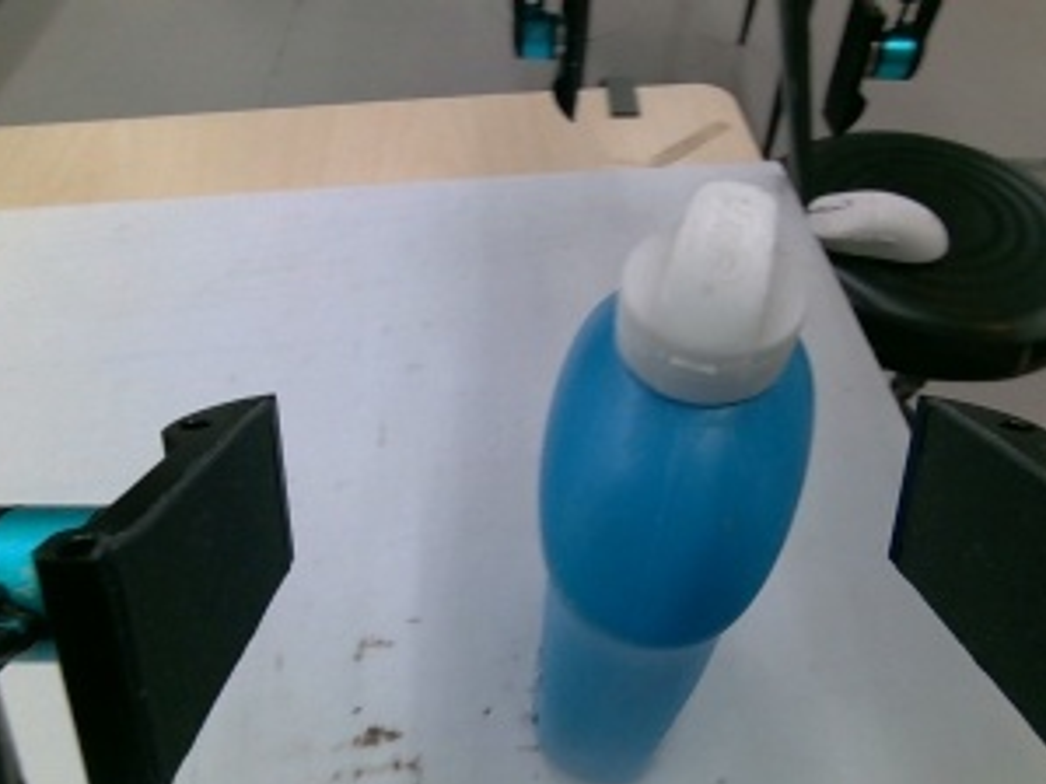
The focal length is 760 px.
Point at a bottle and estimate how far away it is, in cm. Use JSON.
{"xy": [673, 488], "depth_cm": 13.4}
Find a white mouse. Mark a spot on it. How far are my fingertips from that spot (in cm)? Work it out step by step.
Where the fingertips would meet: pixel (589, 469), depth ≈ 11.4 cm
White mouse: pixel (879, 222), depth ≈ 60.9 cm
Forward = object depth − fingertip depth = 60.9 − 11.4 = 49.5 cm
Right of the fingertips ≈ 27.6 cm
Down from the fingertips ≈ -16.6 cm
Total distance = √(forward² + right² + down²) = √(49.5² + 27.6² + (-16.6)²) = 59.1 cm
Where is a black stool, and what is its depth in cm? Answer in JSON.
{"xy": [991, 278], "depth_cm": 61.9}
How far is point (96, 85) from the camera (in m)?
1.792
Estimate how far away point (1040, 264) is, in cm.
62.8
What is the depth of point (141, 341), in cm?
37.9
